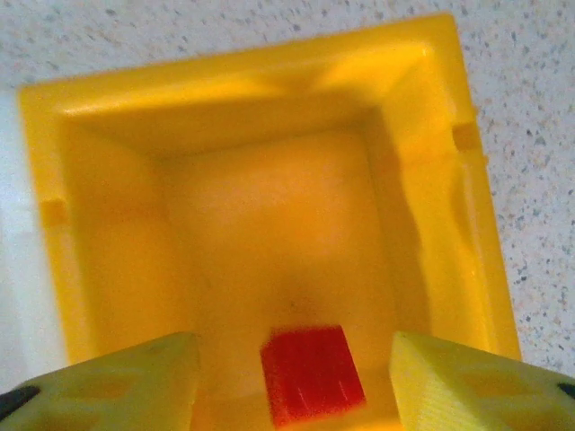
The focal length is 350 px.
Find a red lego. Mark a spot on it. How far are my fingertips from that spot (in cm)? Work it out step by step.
Where the fingertips would meet: pixel (294, 349), depth ≈ 9.3 cm
Red lego: pixel (313, 373), depth ≈ 12.4 cm
Ahead = object depth - fingertip depth = 12.4 - 9.3 = 3.1 cm
Right of the fingertips ≈ 0.7 cm
Down from the fingertips ≈ 2.0 cm
Distance = sqrt(ahead^2 + right^2 + down^2) = sqrt(3.1^2 + 0.7^2 + 2.0^2) = 3.8 cm
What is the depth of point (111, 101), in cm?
10.0
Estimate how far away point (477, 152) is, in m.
0.101
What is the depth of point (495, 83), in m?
0.173
